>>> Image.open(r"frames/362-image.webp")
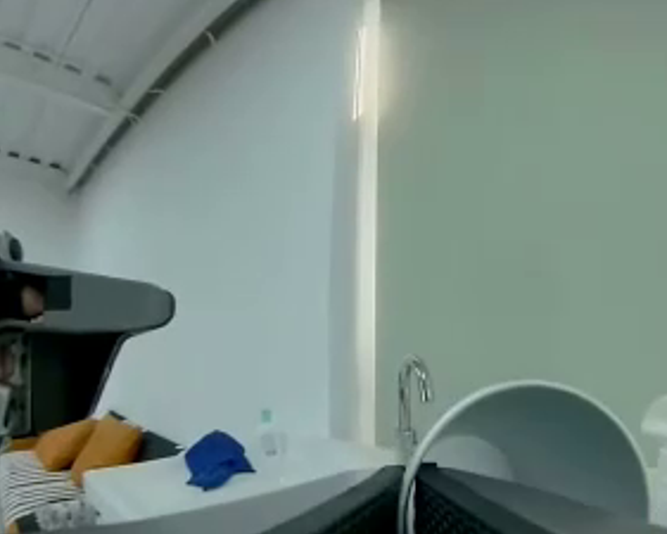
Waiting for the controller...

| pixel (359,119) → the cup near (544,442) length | 47 inches. |
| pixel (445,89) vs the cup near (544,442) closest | The cup near (544,442). |
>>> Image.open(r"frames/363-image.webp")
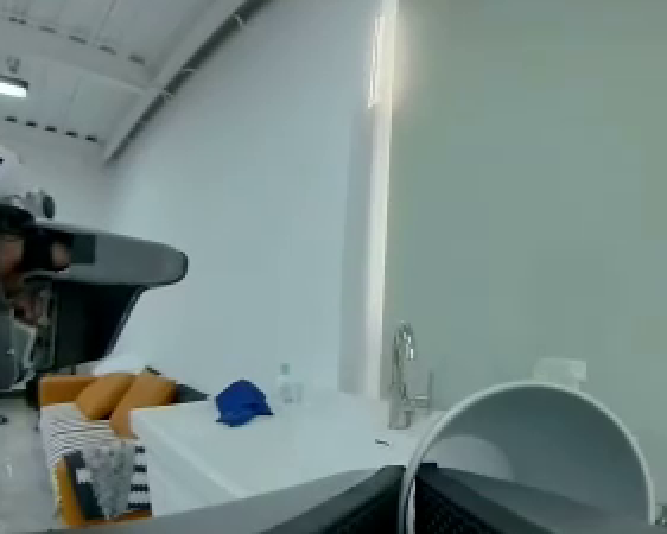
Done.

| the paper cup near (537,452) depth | 4 inches. |
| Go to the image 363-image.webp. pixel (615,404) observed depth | 25 inches. |
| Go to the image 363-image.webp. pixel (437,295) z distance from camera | 41 inches. |
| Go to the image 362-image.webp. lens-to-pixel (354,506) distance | 3 inches. |
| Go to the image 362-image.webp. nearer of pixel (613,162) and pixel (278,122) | Pixel (613,162). |
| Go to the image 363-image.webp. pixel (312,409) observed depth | 40 inches. |
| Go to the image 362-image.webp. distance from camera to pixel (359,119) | 46 inches. |
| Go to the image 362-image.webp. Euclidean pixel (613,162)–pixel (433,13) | 35 inches. |
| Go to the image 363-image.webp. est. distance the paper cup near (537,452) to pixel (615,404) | 33 inches. |
